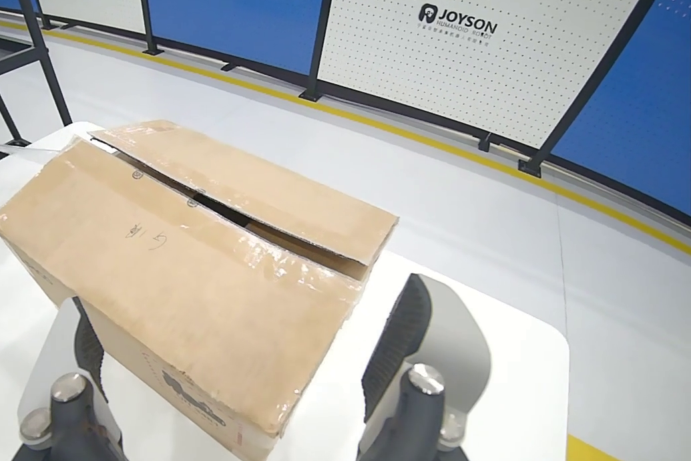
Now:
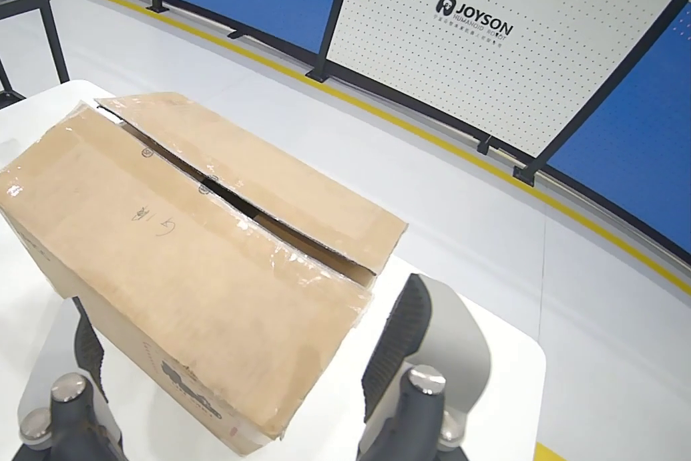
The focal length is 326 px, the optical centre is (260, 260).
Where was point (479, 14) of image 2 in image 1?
[462, 17]
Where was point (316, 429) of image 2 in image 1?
[331, 436]
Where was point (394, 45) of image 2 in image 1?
[382, 57]
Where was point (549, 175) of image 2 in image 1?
[555, 164]
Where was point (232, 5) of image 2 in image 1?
[223, 39]
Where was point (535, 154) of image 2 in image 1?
[538, 146]
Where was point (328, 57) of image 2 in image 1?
[319, 77]
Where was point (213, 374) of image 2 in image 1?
[209, 376]
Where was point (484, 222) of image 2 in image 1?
[495, 219]
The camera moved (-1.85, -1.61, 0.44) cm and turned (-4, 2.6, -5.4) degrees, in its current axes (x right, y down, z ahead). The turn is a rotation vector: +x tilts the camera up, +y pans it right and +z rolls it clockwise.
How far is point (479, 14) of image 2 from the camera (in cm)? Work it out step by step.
Same point in image 1: (462, 17)
Lens distortion: too large to triangulate
Depth by eye ≈ 157.2 cm
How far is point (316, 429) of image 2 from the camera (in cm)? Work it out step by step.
Same point in image 1: (331, 436)
Lens distortion: small
With the camera's turn undone = (331, 436) rotated by (4, -2.6, 5.4) degrees = (298, 411)
Shift in x = 298 - 316 = -18 px
Pixels from centre = 298 - 260 = 38 px
Depth = (focal length · move right - pixels from centre · move ahead) / shift = (326 · (-1.85) - 38 · 0.44) / (-18) = (-603.1 - 16.72) / (-18) = -619.82 / (-18) = 34.4 cm
